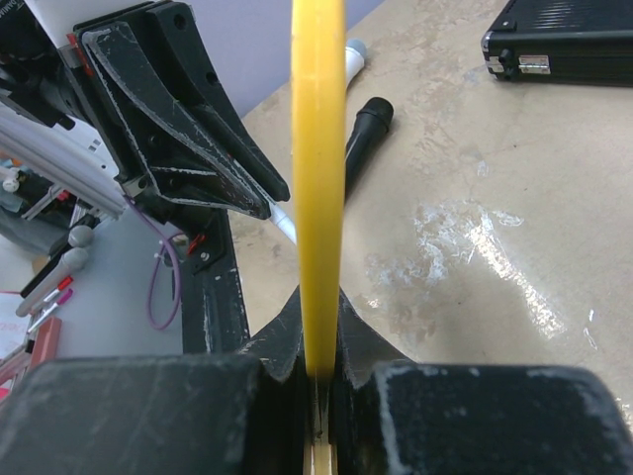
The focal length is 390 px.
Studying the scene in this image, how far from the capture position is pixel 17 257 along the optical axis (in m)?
2.578

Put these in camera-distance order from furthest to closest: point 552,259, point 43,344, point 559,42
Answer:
point 43,344, point 559,42, point 552,259

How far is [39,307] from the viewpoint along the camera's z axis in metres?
0.888

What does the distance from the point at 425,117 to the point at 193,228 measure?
39.8cm

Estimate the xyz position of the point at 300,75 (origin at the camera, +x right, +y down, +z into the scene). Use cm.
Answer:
(-0.3, -2.3, 5.4)

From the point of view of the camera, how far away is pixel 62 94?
0.257 m

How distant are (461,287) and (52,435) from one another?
0.377 meters

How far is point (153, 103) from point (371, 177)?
350 millimetres

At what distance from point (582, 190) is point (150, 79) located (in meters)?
0.366

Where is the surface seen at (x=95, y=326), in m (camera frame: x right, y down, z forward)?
(-0.422, 0.152, 0.711)

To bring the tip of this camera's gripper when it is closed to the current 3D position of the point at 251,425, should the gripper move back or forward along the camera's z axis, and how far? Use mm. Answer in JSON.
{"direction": "back", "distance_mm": 111}

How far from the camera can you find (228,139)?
225mm

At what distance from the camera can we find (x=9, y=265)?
8.248 feet

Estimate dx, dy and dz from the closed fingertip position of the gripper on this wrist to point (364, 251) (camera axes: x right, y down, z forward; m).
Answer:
(0.049, -0.008, 0.311)

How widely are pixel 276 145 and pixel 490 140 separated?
14.68 inches

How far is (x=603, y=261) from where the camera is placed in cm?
31.8

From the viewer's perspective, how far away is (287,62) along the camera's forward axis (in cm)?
79.3

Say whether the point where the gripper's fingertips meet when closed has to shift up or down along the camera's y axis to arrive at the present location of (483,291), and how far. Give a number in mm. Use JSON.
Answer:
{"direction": "down", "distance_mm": 26}

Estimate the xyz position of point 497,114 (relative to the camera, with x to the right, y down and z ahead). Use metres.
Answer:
(0.203, -0.152, 0.455)

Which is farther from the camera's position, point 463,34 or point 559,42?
point 463,34

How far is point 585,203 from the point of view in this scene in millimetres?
349

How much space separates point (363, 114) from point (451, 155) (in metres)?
0.134

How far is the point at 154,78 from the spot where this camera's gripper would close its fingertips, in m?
0.145

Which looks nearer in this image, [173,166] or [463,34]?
[173,166]

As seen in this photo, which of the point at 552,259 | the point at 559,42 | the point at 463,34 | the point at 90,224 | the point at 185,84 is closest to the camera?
the point at 185,84

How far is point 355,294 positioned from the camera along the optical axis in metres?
0.437
